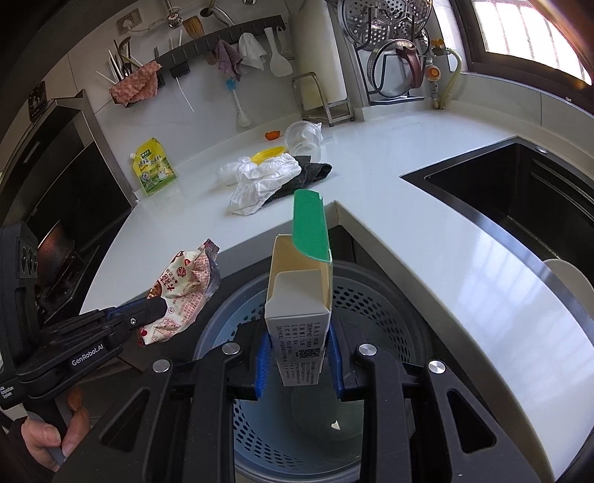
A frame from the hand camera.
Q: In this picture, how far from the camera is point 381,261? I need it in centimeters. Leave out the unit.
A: 21.2
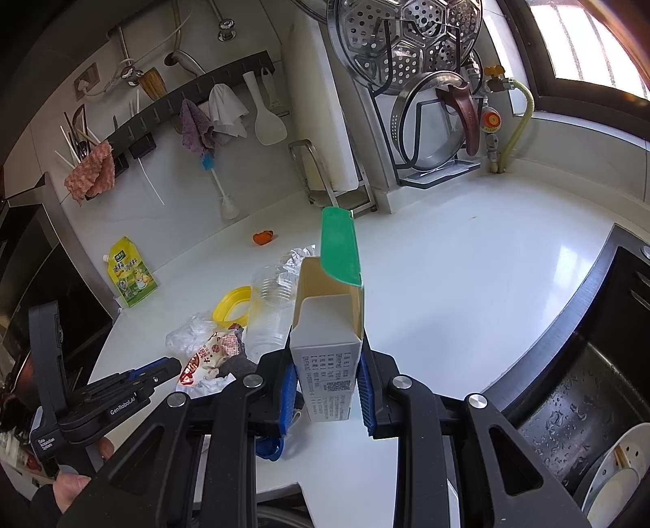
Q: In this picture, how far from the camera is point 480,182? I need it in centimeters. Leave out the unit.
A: 41.9
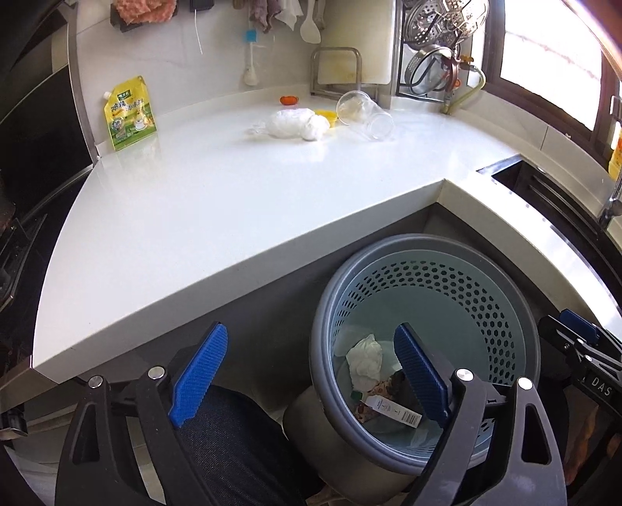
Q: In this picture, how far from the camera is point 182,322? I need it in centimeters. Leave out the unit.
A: 15.9
